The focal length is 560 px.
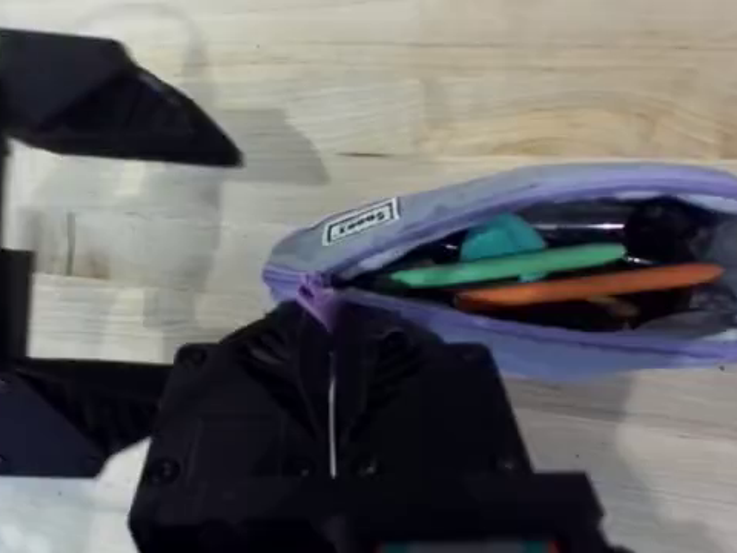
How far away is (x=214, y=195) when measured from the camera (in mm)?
360

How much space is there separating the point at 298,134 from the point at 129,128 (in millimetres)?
132

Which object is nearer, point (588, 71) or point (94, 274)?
point (588, 71)

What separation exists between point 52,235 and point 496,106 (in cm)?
31.5

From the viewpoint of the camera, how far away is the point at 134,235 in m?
0.374

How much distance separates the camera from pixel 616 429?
0.983 feet

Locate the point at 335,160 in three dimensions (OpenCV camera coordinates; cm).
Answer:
(-2.0, -7.1, 34.0)

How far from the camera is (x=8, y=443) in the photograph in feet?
0.705

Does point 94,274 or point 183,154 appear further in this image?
point 94,274

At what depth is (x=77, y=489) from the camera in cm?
37.9

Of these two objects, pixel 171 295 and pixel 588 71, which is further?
pixel 171 295

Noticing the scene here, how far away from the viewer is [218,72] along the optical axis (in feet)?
1.187

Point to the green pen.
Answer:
(504,268)

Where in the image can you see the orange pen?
(605, 288)

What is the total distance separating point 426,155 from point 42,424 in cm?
23.6

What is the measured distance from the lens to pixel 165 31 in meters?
0.373

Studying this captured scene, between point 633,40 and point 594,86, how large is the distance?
0.029 m

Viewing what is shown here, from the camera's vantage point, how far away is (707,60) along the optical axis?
0.966 feet

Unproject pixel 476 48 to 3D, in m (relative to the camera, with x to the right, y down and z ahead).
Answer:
(0.061, -0.130, 0.322)
